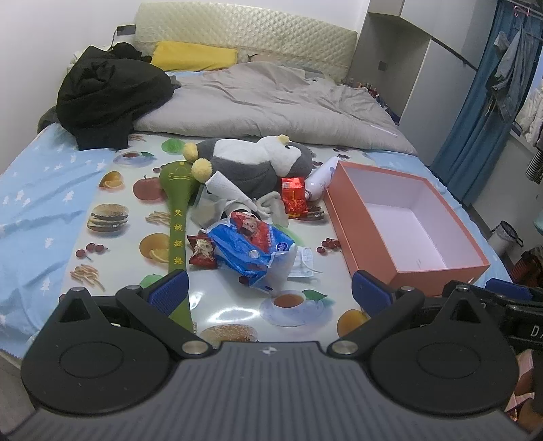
How much does the red foil packet at pixel (x=293, y=187) measure along its longest side?
A: 98 millimetres B: 28 millimetres C: 53 millimetres
A
Is the width of the red foil packet at pixel (x=293, y=187) above 38 millimetres?
A: Yes B: No
A
Is it the red foil packet at pixel (x=293, y=187) or the dark red snack packet at pixel (x=202, y=245) that's farther from the camera?
A: the dark red snack packet B: the red foil packet
B
